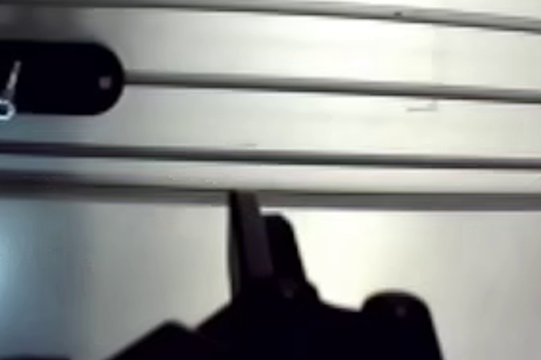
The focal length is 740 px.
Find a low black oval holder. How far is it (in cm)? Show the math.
Location: (22, 75)
Opposite edges: (41, 41), (41, 113)
Apparent span = 113 − 41 = 72 px
True span ≈ 4.5 cm
Distance from the camera = focal length × true span ÷ apparent span = 740 × 4.5 ÷ 72 = 46.2 cm
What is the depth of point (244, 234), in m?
0.145
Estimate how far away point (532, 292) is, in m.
0.506
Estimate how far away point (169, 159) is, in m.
0.483
